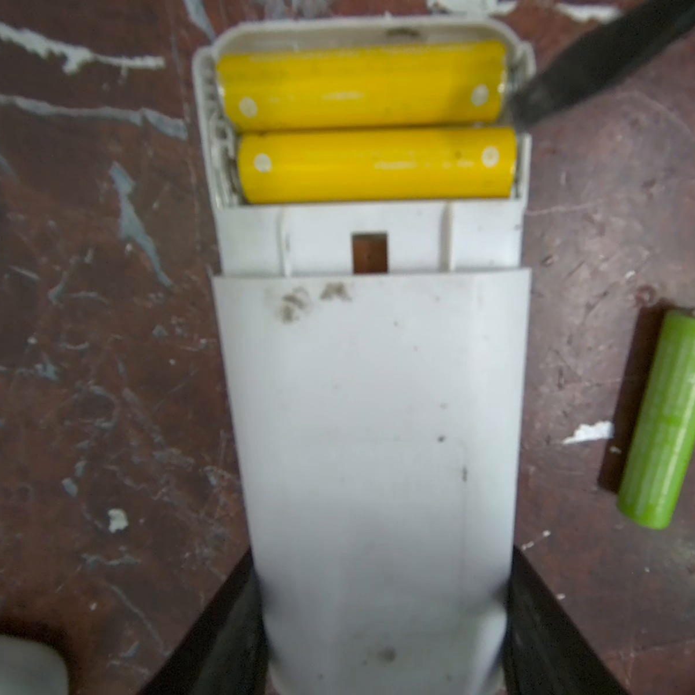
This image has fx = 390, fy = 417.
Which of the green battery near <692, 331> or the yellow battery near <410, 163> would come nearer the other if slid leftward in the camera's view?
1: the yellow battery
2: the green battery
2
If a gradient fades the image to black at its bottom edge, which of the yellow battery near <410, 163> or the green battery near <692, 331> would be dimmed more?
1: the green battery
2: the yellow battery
1
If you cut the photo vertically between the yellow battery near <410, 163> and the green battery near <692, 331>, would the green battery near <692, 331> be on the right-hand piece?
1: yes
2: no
1
